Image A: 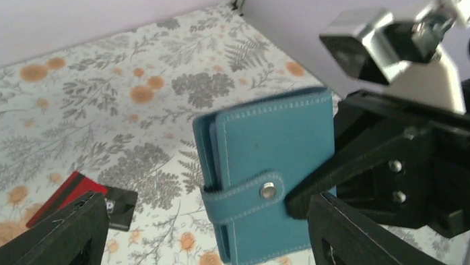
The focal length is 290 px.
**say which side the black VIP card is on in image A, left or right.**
Left.

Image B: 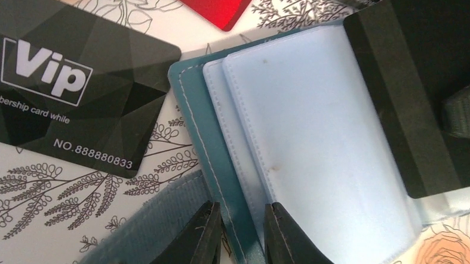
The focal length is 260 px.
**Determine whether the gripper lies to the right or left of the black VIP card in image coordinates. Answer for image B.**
Right.

